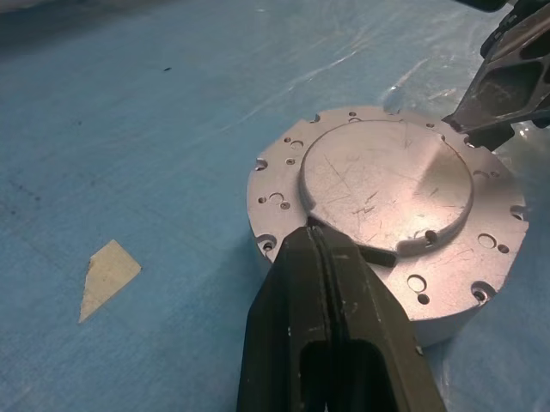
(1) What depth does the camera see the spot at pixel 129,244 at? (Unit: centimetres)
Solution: about 15.7 cm
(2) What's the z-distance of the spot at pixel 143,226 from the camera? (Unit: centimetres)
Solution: about 16.5 cm
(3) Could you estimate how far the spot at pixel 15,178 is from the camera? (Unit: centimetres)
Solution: about 19.3 cm
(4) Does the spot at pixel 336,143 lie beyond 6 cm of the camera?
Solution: yes
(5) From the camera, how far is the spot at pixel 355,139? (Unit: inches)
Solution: about 5.0 in
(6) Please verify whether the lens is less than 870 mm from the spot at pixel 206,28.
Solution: yes
